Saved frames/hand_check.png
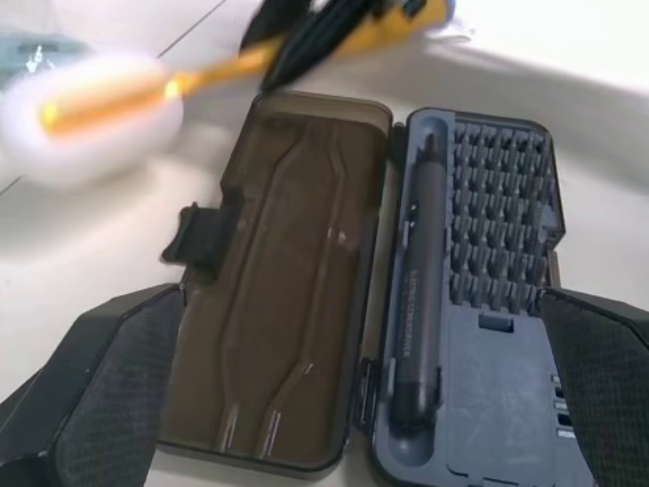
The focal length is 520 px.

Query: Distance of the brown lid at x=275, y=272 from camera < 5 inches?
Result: no
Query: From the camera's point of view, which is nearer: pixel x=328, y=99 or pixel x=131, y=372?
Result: pixel x=131, y=372
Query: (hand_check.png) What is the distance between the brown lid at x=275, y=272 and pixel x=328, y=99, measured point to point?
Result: approx. 4.9 inches
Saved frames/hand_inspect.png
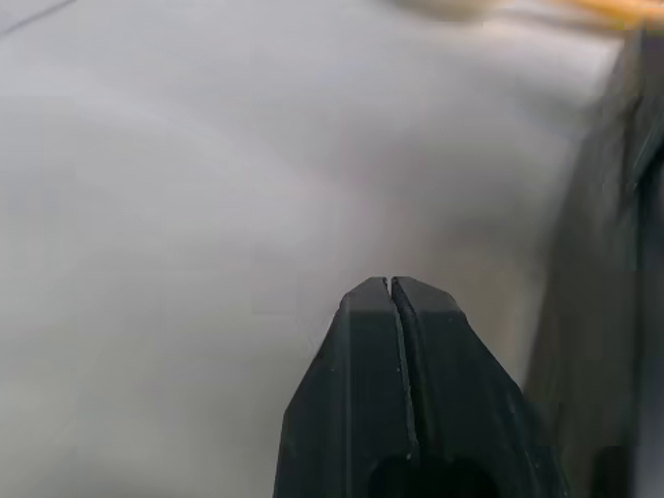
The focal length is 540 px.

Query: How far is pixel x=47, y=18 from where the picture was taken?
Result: approx. 9.4 inches
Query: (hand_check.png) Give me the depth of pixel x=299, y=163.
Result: approx. 10.8 inches
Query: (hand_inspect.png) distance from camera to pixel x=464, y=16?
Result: approx. 14.1 inches
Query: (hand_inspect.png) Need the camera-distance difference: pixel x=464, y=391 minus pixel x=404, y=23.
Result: approx. -10.5 inches
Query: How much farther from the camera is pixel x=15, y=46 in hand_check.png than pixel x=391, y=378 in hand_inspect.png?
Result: 9.7 inches
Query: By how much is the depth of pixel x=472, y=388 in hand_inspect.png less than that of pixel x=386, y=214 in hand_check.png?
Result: 7.6 inches
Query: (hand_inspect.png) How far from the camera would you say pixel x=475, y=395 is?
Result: approx. 2.5 inches
